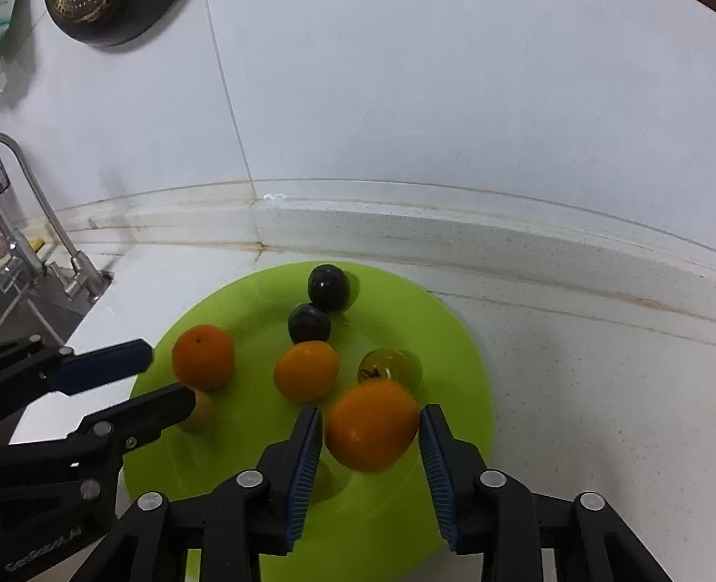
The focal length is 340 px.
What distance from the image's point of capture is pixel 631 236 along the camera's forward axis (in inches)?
7.50

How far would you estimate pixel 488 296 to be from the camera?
0.234m

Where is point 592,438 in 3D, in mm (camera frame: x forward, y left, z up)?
(146, -132, -80)

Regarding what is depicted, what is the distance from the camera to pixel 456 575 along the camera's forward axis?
0.111 m

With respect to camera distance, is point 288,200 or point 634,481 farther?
point 288,200

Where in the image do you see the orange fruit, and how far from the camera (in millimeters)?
(372, 425), 96 millimeters

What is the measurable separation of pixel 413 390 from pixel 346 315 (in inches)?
2.81

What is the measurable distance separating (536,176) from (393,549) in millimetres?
230

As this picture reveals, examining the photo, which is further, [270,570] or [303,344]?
[303,344]

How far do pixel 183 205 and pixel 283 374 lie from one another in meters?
0.237

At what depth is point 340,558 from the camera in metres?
0.114

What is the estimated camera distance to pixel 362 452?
9.7 cm

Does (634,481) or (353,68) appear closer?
(634,481)

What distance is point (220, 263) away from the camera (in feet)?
0.985

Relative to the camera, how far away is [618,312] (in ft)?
0.676

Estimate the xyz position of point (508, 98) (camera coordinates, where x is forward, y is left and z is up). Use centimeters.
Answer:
(17.0, -8.9, 11.9)

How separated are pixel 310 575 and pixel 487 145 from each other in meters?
0.256

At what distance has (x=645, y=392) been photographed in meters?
0.158
